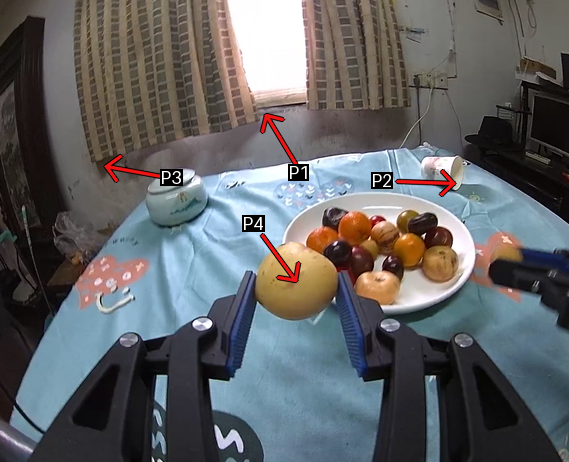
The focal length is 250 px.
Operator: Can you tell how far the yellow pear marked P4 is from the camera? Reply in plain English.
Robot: The camera is 10 centimeters from the yellow pear marked P4.
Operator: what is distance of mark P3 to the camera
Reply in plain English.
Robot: About 105 centimeters.
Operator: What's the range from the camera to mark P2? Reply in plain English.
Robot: Roughly 44 centimeters from the viewpoint.
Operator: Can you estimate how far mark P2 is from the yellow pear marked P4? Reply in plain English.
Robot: Roughly 50 centimeters in a straight line.
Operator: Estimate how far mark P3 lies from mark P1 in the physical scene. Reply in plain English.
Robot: ~87 centimeters
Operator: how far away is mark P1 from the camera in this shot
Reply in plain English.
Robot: The camera is 102 centimeters from mark P1.
